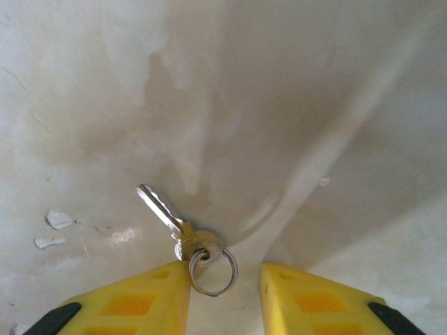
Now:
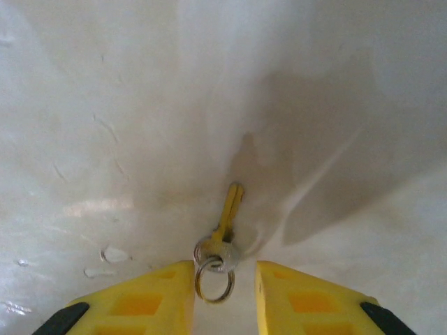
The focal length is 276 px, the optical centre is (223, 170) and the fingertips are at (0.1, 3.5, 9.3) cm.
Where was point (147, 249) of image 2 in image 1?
[88, 210]
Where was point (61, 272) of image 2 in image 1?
[13, 246]
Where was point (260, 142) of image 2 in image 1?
[170, 61]
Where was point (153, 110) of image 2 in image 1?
[50, 46]
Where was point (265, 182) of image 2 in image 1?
[189, 109]
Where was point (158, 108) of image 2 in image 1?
[54, 44]
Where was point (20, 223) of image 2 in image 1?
out of view
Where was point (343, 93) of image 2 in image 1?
out of view
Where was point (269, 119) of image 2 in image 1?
[170, 32]
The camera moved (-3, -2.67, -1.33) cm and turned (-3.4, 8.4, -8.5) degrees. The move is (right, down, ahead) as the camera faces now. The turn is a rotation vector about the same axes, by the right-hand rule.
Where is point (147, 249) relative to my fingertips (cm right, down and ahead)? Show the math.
Match in image 1: (88, 210)
Lens distortion: small
With the camera's turn undone = (88, 210) rotated by (3.4, -8.4, 8.5) degrees = (31, 171)
Parallax in x = 31 - 147 = -116 px
Pixels from centre = 31 - 223 = -192 px
Depth = (focal length × move right - pixels from centre × move ahead) / parallax = (276 × (-3) - (-192) × (-1.33)) / (-116) = (-828 - 255.36) / (-116) = -1083.36 / (-116) = 9.3 cm
Right of the camera = (x - centre x) × depth / focal length = (147 - 223) × 9.3 / 276 = -2.6 cm
Down from the camera = (y - centre y) × depth / focal length = (249 - 170) × 9.3 / 276 = 2.7 cm
From the fingertips = (right, down, depth) - fingertips = (-2.6, 2.7, 9.3) - (0.1, 3.5, 9.3) = (-2.7, -0.8, 0.0) cm
Would closing now pinch that exact spot? maybe
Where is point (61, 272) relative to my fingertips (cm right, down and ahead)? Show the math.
Match in image 1: (13, 246)
Lens distortion: small
With the camera's turn undone = (13, 246) rotated by (3.4, -8.4, 8.5) degrees = (-66, 199)
Parallax in x = -66 - 61 = -127 px
Pixels from centre = -66 - 223 = -289 px
Depth = (focal length × move right - pixels from centre × move ahead) / parallax = (276 × (-3) - (-289) × (-1.33)) / (-127) = (-828 - 384.37) / (-127) = -1212.37 / (-127) = 9.5 cm
Right of the camera = (x - centre x) × depth / focal length = (61 - 223) × 9.5 / 276 = -5.6 cm
Down from the camera = (y - centre y) × depth / focal length = (272 - 170) × 9.5 / 276 = 3.5 cm
From the fingertips = (right, down, depth) - fingertips = (-5.6, 3.5, 9.5) - (0.1, 3.5, 9.3) = (-5.7, 0.0, 0.2) cm
Would closing now pinch that exact spot? no
